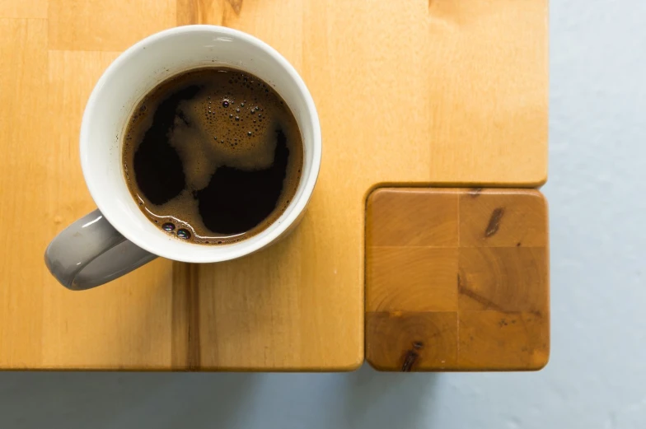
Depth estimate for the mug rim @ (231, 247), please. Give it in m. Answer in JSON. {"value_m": 0.299}
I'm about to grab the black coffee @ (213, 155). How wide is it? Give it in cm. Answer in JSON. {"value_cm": 7.2}
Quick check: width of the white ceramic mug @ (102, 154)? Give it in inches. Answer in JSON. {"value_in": 3.4}
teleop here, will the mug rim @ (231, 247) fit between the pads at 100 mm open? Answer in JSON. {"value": true}
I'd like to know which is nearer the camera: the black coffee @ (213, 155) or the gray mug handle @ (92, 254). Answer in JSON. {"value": "gray mug handle"}
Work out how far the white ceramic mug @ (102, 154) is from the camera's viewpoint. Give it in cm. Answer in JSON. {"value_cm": 31.0}
